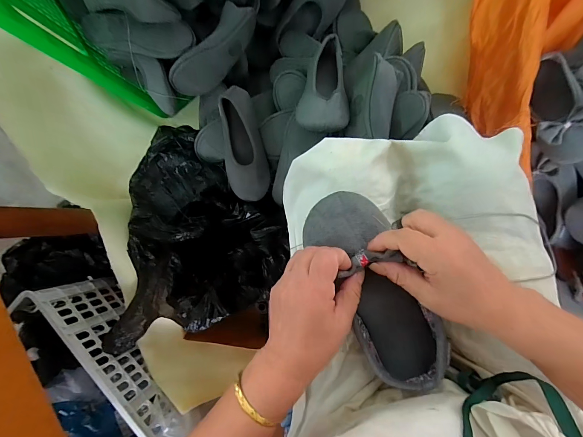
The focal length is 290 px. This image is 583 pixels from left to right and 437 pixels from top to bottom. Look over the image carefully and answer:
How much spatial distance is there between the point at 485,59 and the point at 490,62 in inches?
0.61

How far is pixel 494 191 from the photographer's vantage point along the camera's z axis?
1.019ft

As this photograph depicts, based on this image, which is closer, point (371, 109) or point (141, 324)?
point (371, 109)

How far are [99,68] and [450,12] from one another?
86.1 centimetres

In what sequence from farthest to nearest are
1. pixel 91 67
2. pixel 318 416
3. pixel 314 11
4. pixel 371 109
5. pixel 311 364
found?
pixel 314 11 > pixel 91 67 > pixel 371 109 > pixel 318 416 > pixel 311 364

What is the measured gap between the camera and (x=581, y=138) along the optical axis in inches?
20.46

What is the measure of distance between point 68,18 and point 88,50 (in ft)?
0.340

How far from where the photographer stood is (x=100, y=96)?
2.998ft

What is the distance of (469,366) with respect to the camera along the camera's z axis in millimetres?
329

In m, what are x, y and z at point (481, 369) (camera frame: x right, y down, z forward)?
(0.214, 0.170, 0.320)

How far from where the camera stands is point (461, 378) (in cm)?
32.2

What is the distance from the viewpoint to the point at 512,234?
31.5 cm

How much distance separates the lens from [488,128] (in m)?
0.616

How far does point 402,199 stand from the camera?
41.6 cm

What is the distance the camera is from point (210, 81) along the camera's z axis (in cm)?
67.3

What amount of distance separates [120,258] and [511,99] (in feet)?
2.961

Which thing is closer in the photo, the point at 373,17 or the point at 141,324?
the point at 141,324

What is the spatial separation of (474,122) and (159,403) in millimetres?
955

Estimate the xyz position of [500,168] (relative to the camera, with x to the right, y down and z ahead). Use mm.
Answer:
(221, -52, 309)

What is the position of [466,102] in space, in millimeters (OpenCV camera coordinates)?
(391, -257, 657)

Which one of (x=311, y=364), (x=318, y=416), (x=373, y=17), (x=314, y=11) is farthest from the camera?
(x=373, y=17)

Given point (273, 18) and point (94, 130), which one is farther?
point (94, 130)

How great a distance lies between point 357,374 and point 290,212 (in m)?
0.223
